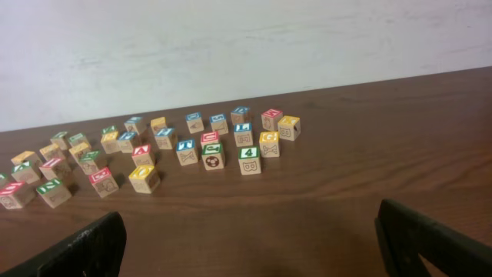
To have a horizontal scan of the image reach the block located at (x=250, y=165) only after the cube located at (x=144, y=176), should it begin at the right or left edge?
left

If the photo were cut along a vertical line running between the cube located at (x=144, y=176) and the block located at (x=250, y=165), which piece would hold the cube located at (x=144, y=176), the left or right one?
left

